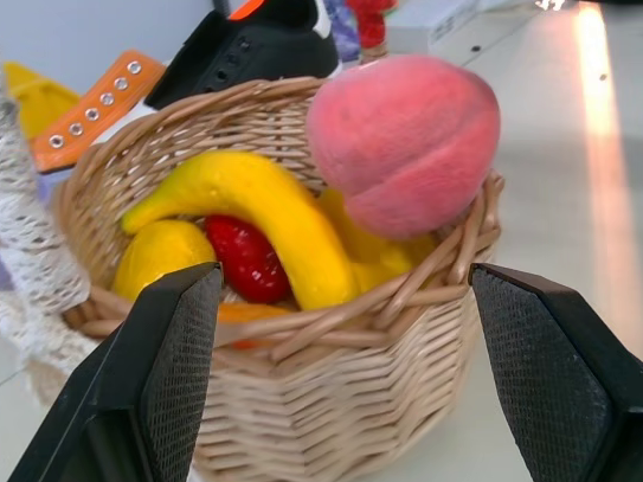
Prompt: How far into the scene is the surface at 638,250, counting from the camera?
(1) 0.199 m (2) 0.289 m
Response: (2) 0.289 m

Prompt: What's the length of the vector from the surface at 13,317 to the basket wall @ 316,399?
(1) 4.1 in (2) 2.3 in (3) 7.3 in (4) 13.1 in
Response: (1) 4.1 in

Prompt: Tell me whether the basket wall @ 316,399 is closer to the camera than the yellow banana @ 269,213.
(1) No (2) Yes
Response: (2) Yes

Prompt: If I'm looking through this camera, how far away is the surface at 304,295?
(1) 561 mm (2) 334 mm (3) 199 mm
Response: (3) 199 mm

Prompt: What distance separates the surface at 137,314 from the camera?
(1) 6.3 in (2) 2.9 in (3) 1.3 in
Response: (2) 2.9 in

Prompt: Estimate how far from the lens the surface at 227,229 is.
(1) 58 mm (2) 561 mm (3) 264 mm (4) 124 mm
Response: (3) 264 mm

